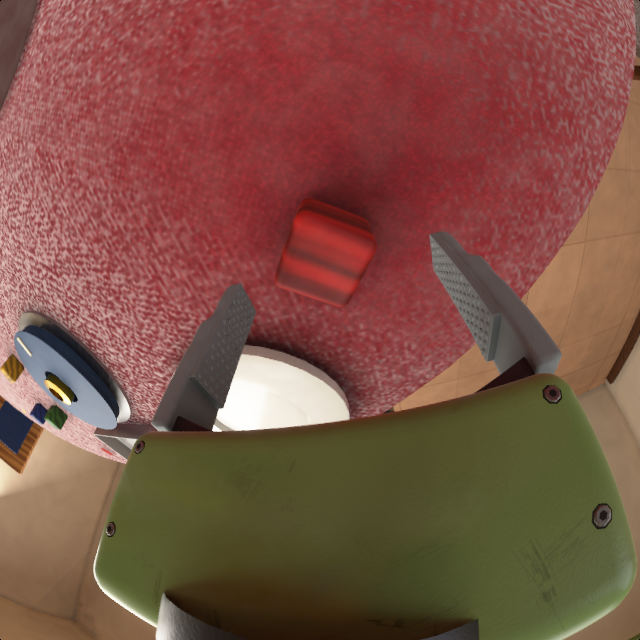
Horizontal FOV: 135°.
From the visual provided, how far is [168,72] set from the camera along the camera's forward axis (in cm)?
11.1

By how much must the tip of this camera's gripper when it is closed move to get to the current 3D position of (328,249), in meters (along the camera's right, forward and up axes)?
(-0.004, 0.001, 0.014)

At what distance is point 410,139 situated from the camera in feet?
0.473

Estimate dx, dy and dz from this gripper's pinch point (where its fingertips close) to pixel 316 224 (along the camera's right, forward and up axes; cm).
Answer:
(-1.0, -0.6, 2.6)

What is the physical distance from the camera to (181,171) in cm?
16.0

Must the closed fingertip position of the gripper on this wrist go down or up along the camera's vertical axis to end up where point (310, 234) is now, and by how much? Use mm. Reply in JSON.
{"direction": "up", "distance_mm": 21}

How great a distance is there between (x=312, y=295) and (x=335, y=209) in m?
0.058

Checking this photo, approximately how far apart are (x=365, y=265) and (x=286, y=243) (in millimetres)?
46

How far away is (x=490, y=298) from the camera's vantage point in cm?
7.7

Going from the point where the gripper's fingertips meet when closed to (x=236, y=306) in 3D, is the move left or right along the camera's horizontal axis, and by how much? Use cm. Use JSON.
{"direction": "left", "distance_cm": 5.3}

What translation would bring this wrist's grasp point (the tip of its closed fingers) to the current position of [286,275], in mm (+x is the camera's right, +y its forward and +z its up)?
(-28, 13, 2)

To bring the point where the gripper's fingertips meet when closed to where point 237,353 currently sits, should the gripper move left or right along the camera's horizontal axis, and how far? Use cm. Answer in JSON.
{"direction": "left", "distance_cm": 4.9}

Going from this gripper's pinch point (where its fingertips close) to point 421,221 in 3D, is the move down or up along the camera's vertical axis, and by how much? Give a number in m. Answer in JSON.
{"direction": "up", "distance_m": 0.047}

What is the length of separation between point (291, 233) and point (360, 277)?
0.047 m

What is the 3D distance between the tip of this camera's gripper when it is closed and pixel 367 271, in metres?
0.071

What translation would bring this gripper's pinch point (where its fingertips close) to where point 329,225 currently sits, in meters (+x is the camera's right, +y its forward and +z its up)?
(-0.004, -0.005, 0.026)

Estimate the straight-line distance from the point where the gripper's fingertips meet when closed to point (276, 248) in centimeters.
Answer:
7.5

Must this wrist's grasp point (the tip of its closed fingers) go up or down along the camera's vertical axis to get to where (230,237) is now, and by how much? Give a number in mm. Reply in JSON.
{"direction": "up", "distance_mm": 39}

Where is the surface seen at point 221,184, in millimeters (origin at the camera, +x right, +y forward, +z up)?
(-70, 168, 96)

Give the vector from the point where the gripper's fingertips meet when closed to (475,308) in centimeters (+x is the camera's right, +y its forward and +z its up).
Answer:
(4.6, -5.9, -2.0)
